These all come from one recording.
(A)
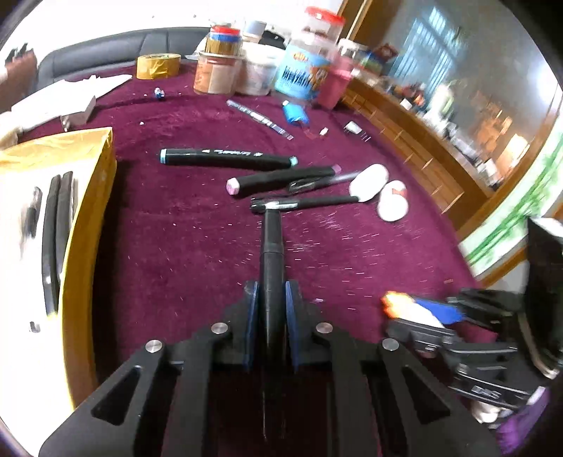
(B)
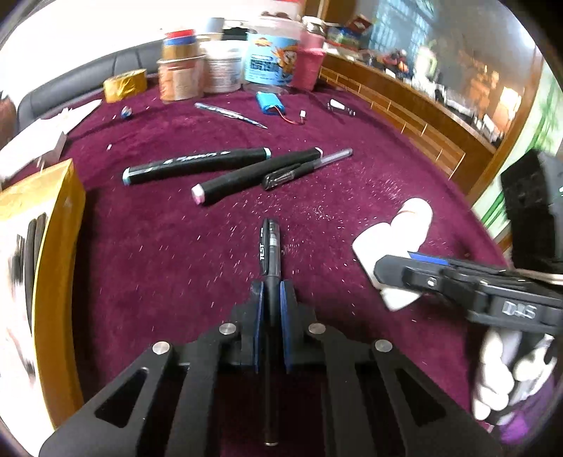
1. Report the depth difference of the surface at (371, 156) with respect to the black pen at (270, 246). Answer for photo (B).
Approximately 0.124 metres.
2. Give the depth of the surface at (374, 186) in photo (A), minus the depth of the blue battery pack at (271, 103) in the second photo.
-0.047 metres.
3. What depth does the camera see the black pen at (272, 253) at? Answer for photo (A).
Approximately 0.138 metres.
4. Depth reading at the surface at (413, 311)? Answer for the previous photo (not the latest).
Approximately 0.134 metres.
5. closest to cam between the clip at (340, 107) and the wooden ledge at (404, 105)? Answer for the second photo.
The clip.
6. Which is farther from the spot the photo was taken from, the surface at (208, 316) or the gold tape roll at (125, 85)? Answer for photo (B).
The gold tape roll at (125, 85).
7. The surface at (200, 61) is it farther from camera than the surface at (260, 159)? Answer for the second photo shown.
Yes.
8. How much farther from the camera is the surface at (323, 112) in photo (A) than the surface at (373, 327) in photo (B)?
0.285 metres.
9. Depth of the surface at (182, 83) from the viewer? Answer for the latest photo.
Approximately 0.268 metres.
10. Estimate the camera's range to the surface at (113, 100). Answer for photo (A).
Approximately 0.246 metres.
